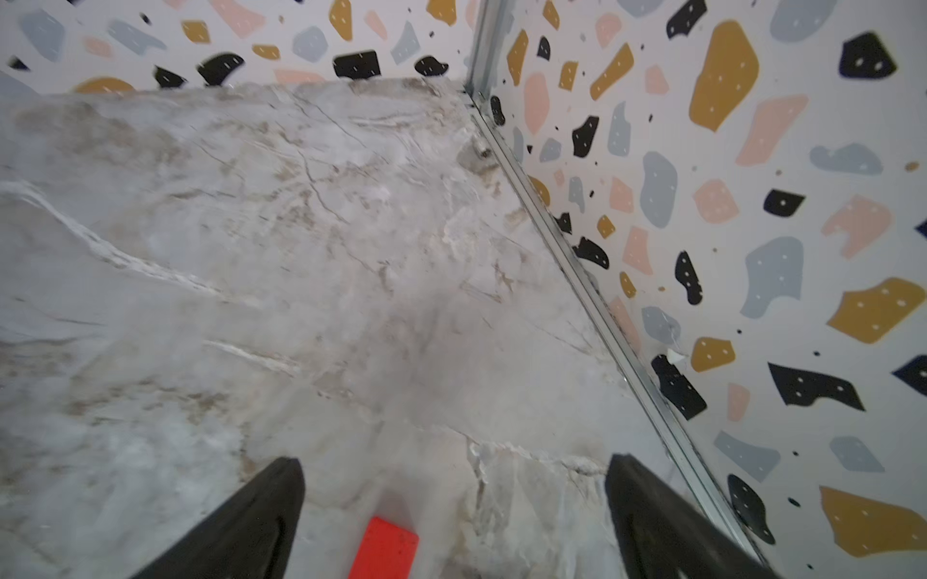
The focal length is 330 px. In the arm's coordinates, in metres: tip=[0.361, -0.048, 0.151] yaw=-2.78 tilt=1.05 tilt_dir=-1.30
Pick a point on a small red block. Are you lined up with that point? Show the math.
Small red block: at (385, 549)
Spot straight below the gripper: (423, 495)
Offset right in the picture ~ -0.021 m
Offset up in the picture ~ -0.024 m
Picture right, in the arm's axes = (cos(yaw), sin(yaw)) = (cos(-2.78), sin(-2.78)) = (-0.935, -0.354)
Picture up, in the arm's axes = (-sin(yaw), cos(yaw)) = (0.354, -0.935)
Move = offset right * picture right + offset up * picture up = -0.021 * (-0.935, -0.354) + (-0.024) * (0.354, -0.935) = (0.011, 0.030) m
Target = tip + move = (0.361, -0.048) + (0.011, 0.030) = (0.372, -0.018) m
Length of the move = sqrt(0.011**2 + 0.030**2) = 0.032 m
Lined up (within 0.02 m)? 0.032 >= 0.02, so no
